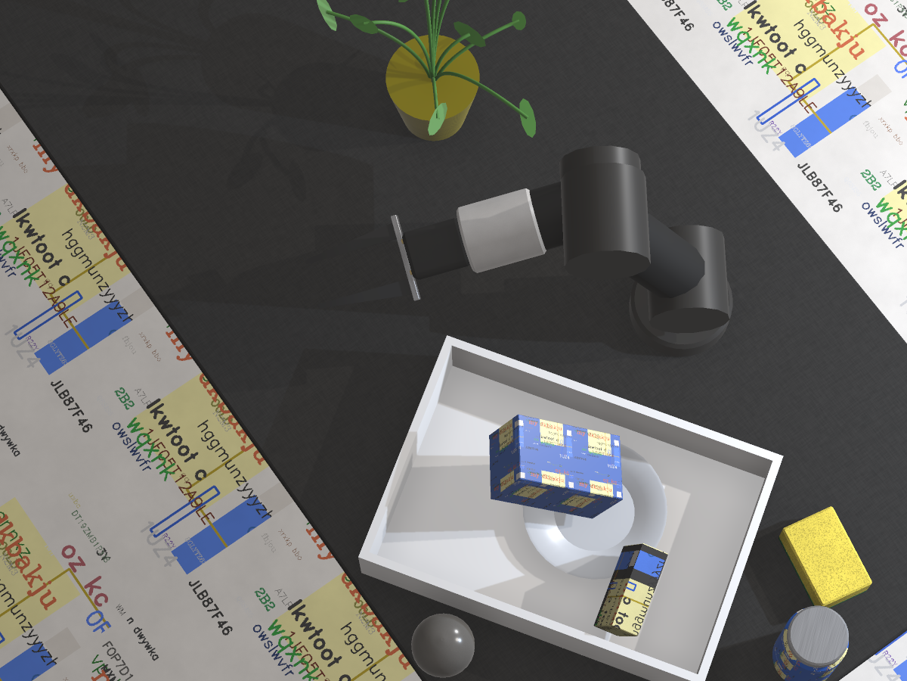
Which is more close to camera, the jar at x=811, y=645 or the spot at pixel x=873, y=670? the jar at x=811, y=645
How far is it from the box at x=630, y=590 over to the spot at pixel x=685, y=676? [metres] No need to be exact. around 0.1 m
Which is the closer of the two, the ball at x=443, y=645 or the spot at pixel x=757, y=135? the ball at x=443, y=645
